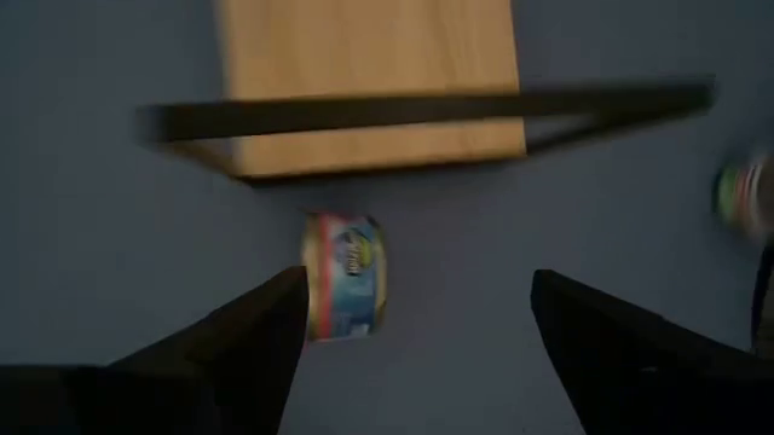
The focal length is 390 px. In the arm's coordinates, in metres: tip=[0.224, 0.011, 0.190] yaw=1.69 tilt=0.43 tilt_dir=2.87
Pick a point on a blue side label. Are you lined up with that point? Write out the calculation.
Blue side label: at (347, 277)
Where the gripper would land: (372, 264)
Offset right in the picture ≈ -0.015 m
Offset up in the picture ≈ -0.006 m
Picture right, in the arm's axes = (cos(yaw), sin(yaw)) = (cos(1.69), sin(1.69)) = (-0.119, 0.993)
Picture up, in the arm's axes = (-sin(yaw), cos(yaw)) = (-0.993, -0.119)
Move = offset right × picture right + offset up × picture up = -0.015 × (-0.119, 0.993) + (-0.006) × (-0.993, -0.119) = (0.008, -0.014) m
Goal = tip + move = (0.224, 0.011) + (0.008, -0.014) = (0.232, -0.003) m
Distance to move = √(0.008² + (-0.014)²) = 0.016 m
Lined up (within 0.02 m)? 0.016 < 0.02, so yes
